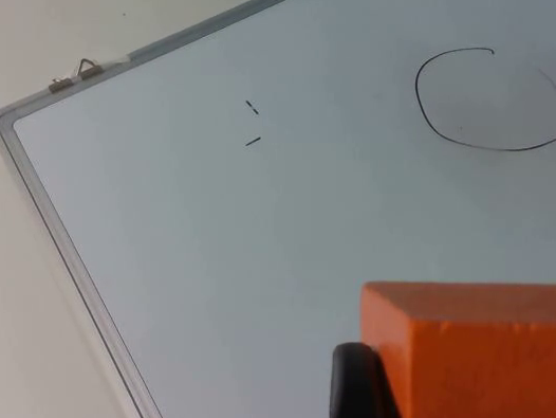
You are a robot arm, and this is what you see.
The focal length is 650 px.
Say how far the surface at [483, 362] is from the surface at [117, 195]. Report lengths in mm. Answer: 402 mm.
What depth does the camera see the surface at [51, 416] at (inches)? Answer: 15.2 in.
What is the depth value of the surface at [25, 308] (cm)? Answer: 42.5 cm.
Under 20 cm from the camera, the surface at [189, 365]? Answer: No.
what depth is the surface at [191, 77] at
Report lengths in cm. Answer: 52.9 cm.
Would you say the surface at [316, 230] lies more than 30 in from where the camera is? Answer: No.
